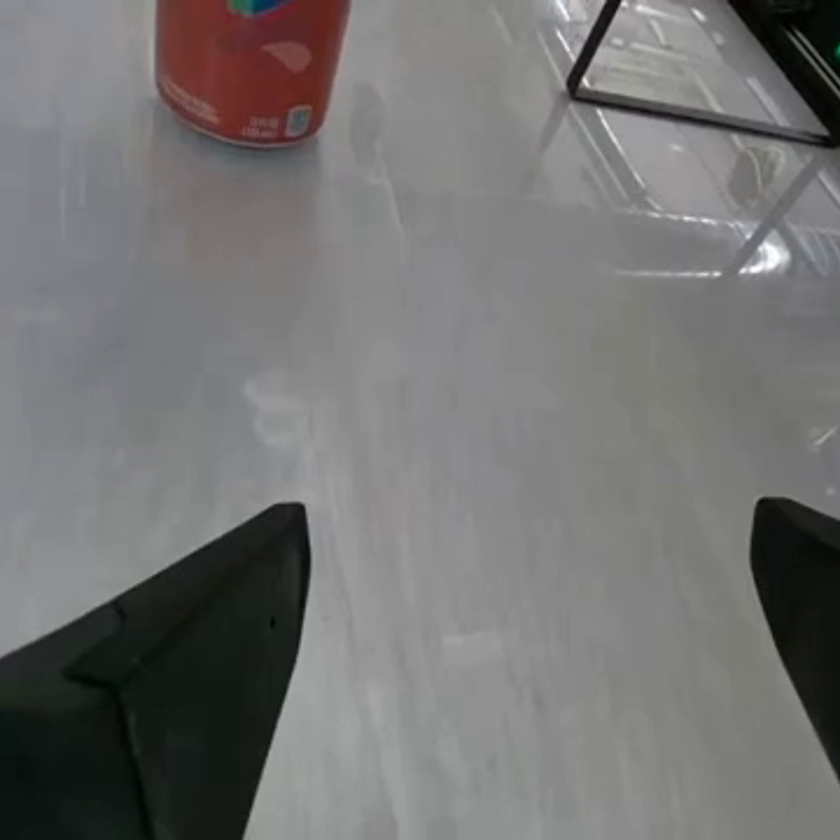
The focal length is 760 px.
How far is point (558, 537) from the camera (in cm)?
23.5
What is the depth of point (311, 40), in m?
0.265
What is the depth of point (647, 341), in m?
0.304
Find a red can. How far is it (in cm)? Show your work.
Position in the image: (248, 50)
Endpoints: (157, 73), (334, 73)
Size in the image = 334 - 157 = 177 px
Actual size ≈ 6.3 cm
Depth = focal length · actual size / size in the image = 760 · 6.3 / 177 = 27.1 cm
